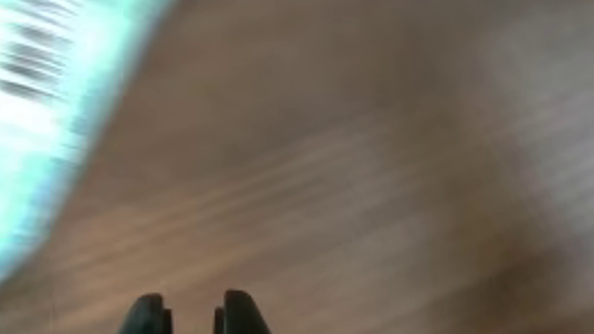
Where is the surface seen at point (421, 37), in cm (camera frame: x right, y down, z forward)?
(3.4, -3.7, 21.2)

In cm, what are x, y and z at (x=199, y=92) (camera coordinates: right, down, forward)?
(-2.5, -1.9, 18.8)

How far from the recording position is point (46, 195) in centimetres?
18.0

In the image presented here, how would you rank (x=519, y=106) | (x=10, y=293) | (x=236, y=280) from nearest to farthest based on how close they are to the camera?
(x=10, y=293), (x=236, y=280), (x=519, y=106)

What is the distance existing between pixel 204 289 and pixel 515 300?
0.12m

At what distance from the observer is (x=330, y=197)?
0.22 m

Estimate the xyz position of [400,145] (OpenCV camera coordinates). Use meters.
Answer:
(0.030, -0.007, 0.225)

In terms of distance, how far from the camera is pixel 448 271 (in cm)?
25.5

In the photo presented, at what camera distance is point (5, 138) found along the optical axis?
14.8cm

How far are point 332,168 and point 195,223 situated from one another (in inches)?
1.68

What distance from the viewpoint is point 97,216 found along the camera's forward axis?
190 millimetres

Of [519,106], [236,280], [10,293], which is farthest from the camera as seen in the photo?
[519,106]

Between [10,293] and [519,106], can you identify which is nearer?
[10,293]

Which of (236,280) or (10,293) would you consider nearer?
(10,293)

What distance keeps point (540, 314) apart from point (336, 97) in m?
0.13

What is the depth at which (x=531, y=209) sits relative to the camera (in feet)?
0.86

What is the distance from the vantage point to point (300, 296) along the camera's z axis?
232mm

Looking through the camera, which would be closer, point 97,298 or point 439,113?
point 97,298

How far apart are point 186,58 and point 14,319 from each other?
3.21 inches

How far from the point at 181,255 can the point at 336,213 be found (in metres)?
0.05

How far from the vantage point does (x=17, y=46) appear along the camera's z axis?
0.454 feet

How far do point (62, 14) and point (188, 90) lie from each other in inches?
1.95

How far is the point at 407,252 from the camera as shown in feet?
0.80
